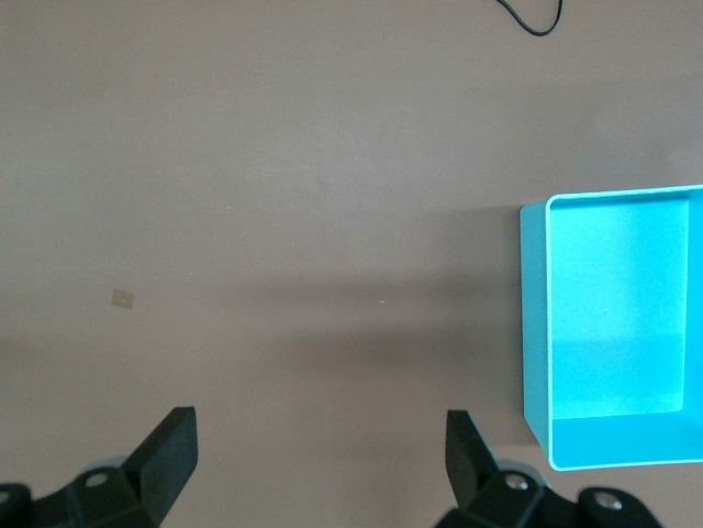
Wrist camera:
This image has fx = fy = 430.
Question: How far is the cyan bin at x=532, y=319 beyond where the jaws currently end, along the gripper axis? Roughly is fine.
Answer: 366 mm

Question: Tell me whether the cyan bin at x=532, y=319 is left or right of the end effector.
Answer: right

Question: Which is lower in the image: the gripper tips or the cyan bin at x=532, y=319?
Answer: the gripper tips

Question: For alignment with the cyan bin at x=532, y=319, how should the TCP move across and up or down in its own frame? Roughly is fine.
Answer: right by 239 mm and down by 51 mm

